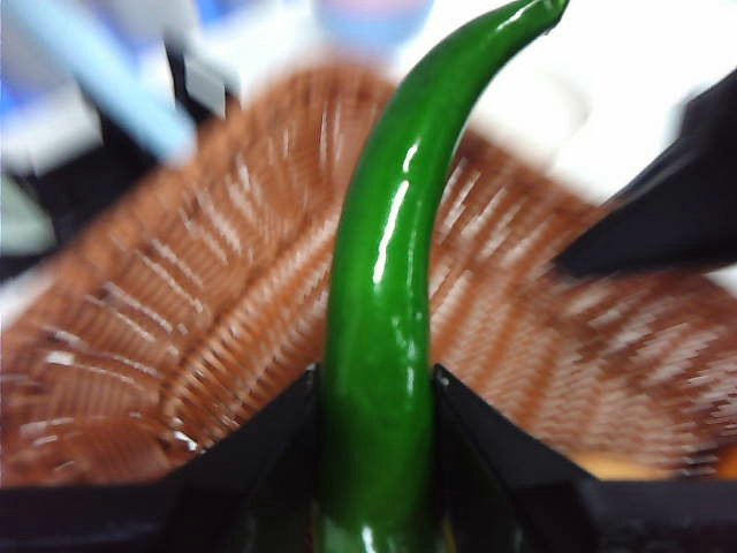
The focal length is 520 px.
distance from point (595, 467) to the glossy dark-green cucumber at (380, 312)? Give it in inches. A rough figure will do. About 8 inches.
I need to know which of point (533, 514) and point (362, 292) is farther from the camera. Point (362, 292).
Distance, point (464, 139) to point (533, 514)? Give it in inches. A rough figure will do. About 9 inches.
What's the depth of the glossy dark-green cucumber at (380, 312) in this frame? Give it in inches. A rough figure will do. About 4 inches.
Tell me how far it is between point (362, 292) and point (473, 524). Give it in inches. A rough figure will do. About 2 inches.
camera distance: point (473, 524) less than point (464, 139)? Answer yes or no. Yes.
